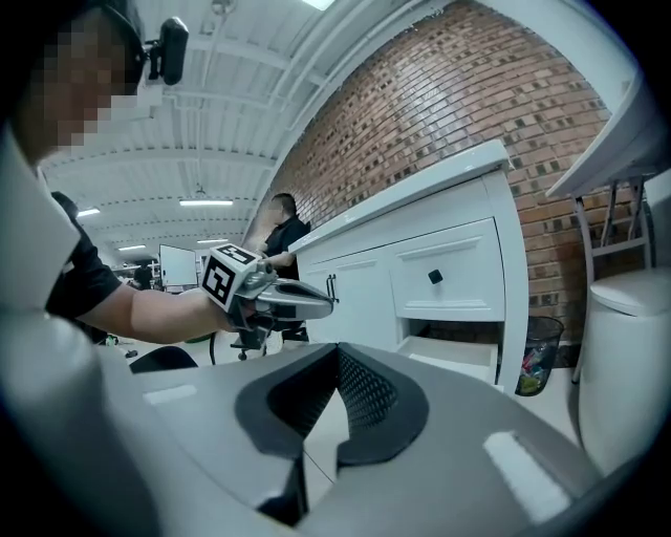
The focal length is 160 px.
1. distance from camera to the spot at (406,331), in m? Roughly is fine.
I'd say 0.46 metres.
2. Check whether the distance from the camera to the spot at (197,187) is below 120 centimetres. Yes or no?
No
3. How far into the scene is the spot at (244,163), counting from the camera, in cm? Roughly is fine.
Maybe 230 centimetres.
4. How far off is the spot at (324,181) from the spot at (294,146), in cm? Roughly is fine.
Around 115 centimetres.
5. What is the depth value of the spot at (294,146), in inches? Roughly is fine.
I'd say 75 inches.
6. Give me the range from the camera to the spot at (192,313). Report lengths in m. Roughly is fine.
It's about 0.19 metres away.
